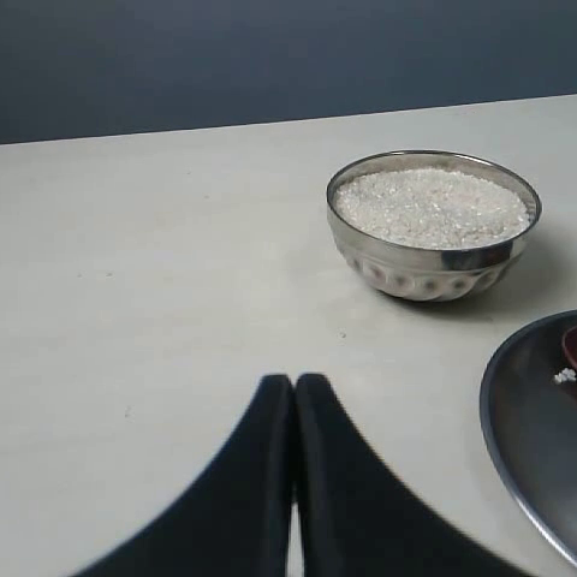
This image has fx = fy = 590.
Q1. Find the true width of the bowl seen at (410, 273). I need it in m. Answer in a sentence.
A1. The bowl seen at (410, 273) measures 0.127 m across.

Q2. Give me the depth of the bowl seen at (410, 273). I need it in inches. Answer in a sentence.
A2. The z-distance from the camera to the bowl seen at (410, 273) is 13.8 in.

